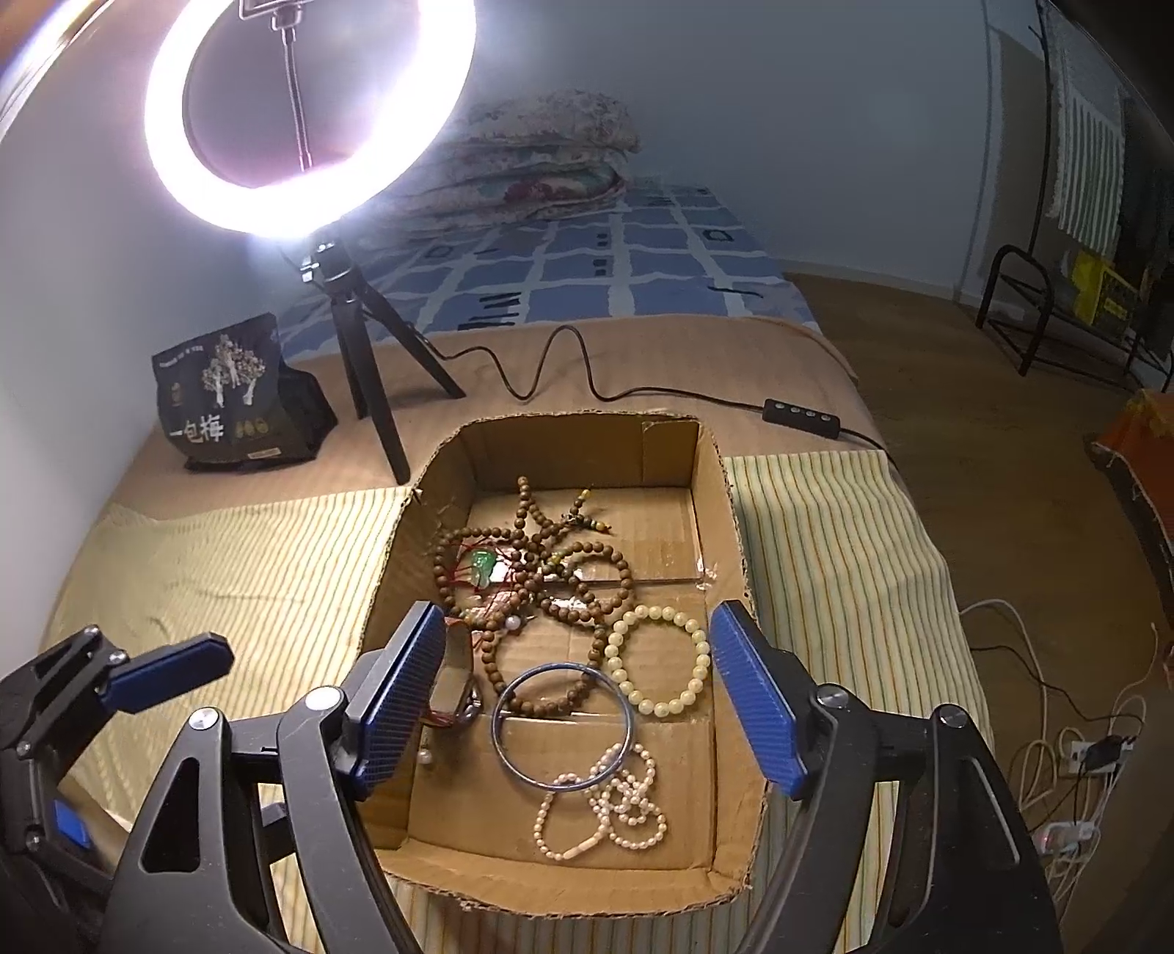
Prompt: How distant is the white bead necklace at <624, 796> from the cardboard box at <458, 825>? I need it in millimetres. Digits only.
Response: 85

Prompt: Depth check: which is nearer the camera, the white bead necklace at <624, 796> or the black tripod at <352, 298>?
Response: white bead necklace

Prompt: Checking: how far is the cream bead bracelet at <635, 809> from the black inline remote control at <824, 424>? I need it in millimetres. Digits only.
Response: 316

